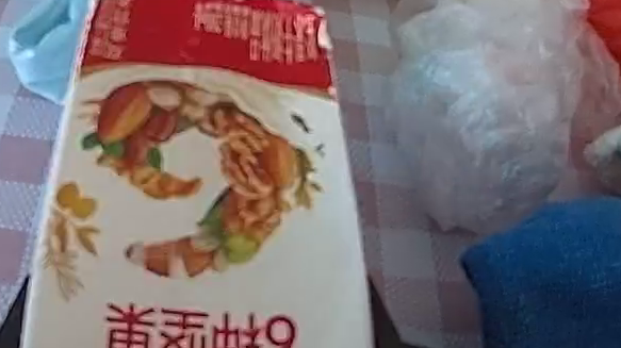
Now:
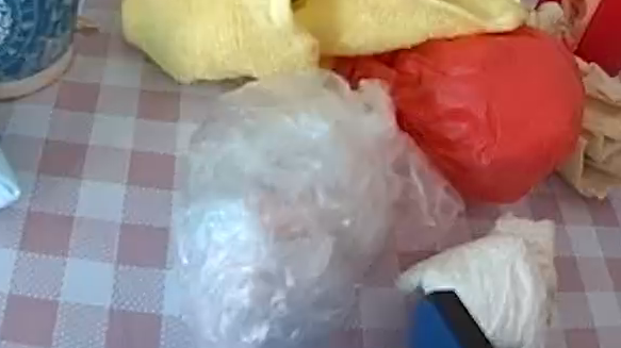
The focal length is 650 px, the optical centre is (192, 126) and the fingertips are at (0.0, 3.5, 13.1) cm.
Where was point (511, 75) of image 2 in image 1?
out of view
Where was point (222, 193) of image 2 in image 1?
[450, 47]
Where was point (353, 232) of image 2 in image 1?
[567, 89]
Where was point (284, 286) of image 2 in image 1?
[527, 128]
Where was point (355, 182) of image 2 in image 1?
[566, 42]
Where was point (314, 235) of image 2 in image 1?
[544, 84]
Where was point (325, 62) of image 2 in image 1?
out of view
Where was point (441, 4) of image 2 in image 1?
out of view
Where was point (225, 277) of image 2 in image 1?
[475, 117]
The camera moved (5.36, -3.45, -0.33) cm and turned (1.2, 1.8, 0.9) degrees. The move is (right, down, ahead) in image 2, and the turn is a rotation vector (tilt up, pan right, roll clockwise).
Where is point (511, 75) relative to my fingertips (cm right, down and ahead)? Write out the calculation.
Match in image 1: out of view, so can't triangulate
Depth: about 18.1 cm
Right of the camera: about 9.8 cm
Down from the camera: about -1.6 cm
From the fingertips = (right, down, depth) - fingertips = (9.8, -1.6, 18.1) - (0.0, 3.5, 13.1) = (9.8, -5.1, 5.0) cm
Would closing now pinch that exact spot? no
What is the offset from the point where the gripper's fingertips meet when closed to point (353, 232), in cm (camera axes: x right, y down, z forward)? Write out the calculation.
Match in image 1: (567, 89)
Lens distortion: too large to triangulate
Depth: about 15.6 cm
Right of the camera = (x - centre x) * depth / focal length = (353 - 192) * 15.6 / 650 = 3.9 cm
Down from the camera = (y - centre y) * depth / focal length = (232 - 126) * 15.6 / 650 = 2.5 cm
From the fingertips = (right, down, depth) - fingertips = (3.9, 2.5, 15.6) - (0.0, 3.5, 13.1) = (3.9, -1.0, 2.5) cm
Would closing now pinch that exact spot? no
